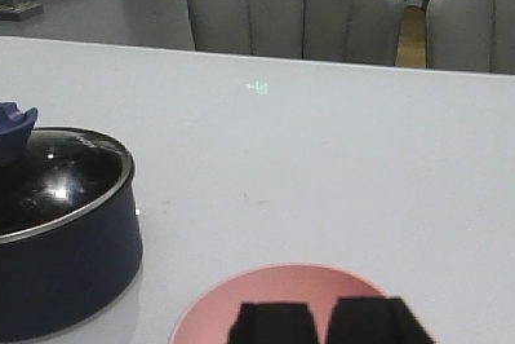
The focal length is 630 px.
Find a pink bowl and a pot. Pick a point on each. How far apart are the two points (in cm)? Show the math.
Pink bowl: pixel (198, 343), depth ≈ 37.3 cm
Pot: pixel (20, 241), depth ≈ 39.9 cm
Difference in the image plane ≈ 12.9 cm
Depth difference = 39.9 - 37.3 = 2.6 cm
Straight-line distance = sqrt(difference in the image plane^2 + depth difference^2) = sqrt(12.9^2 + 2.6^2) = 13.2 cm
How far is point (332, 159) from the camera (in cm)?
67.1
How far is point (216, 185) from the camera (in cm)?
63.1
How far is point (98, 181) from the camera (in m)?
0.458
